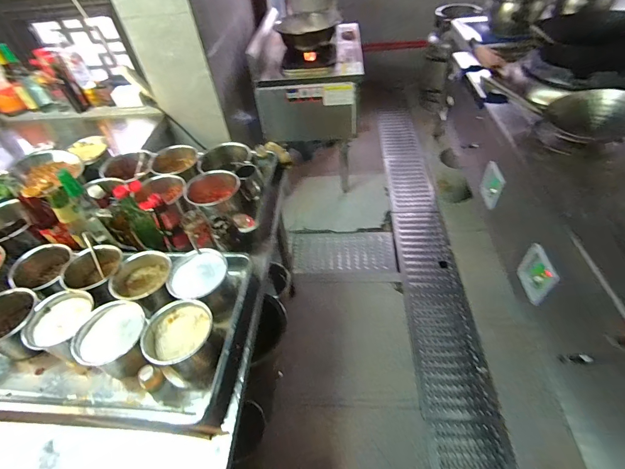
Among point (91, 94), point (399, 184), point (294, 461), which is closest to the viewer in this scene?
point (294, 461)

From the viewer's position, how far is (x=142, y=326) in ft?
2.196

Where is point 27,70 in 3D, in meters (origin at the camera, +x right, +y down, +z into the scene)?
(-1.222, -0.703, 1.414)

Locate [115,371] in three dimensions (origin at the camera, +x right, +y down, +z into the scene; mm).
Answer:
(-406, 282, 681)

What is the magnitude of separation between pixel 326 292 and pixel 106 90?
1.361 metres

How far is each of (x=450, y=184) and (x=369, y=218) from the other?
47.7 centimetres

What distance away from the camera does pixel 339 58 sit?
165.7 centimetres

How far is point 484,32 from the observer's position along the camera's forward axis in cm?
166.7

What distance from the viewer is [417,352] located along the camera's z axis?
1.391 m

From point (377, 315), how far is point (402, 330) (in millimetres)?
130

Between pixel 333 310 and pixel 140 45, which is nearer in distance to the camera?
pixel 140 45

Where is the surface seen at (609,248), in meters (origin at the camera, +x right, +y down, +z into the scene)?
(0.709, 0.033, 0.788)

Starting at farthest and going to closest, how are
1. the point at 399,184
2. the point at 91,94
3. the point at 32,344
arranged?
1. the point at 399,184
2. the point at 91,94
3. the point at 32,344

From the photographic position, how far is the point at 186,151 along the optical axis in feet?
3.557

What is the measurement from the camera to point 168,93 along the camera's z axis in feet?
4.559

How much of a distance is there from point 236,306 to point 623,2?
2.442 metres

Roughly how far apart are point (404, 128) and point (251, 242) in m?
1.889

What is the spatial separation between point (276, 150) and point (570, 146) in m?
0.940

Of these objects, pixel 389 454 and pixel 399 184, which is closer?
pixel 389 454

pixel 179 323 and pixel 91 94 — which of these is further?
pixel 91 94

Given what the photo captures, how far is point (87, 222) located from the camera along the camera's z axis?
2.746 feet

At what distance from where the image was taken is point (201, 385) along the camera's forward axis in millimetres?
670

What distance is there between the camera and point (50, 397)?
68.1 centimetres
